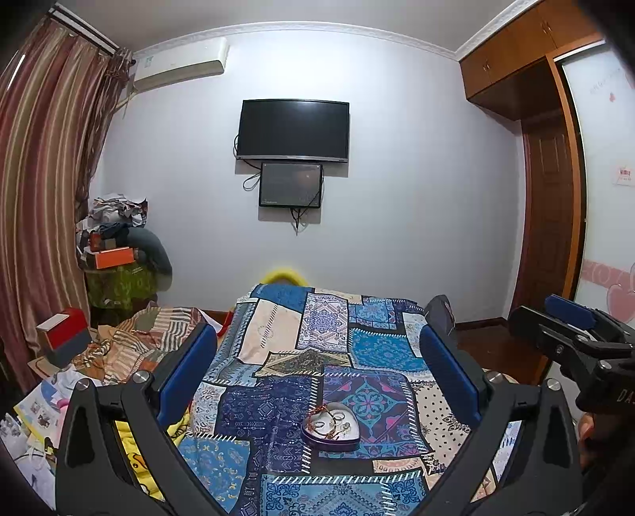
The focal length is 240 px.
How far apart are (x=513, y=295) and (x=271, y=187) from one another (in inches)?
93.62

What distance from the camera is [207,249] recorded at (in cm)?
162.1

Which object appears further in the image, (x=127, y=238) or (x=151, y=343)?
(x=127, y=238)

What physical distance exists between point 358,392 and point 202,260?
60.00 inches

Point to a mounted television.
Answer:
(293, 130)

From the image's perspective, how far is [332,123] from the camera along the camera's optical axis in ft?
4.769

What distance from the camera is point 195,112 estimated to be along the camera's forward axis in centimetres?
143.5

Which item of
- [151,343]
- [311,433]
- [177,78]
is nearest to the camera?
[311,433]

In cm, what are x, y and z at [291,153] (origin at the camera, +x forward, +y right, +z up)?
(147.4, -17.8, 66.1)

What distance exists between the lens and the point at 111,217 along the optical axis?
1195mm

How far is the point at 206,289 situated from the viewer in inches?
65.79

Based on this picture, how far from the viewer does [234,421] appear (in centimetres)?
37.4

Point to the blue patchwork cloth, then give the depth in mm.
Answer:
(278, 417), 368 mm

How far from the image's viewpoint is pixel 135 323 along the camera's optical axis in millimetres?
915

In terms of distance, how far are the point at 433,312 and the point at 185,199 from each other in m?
2.002

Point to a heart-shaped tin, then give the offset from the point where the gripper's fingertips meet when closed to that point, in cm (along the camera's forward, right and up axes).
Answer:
[331,427], offset (21.0, 2.3, -25.8)

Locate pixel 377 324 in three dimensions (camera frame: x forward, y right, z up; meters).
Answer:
(0.889, 0.224, -0.263)

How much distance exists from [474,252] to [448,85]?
4.831ft

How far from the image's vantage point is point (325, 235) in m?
1.657

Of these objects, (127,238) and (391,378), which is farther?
(127,238)
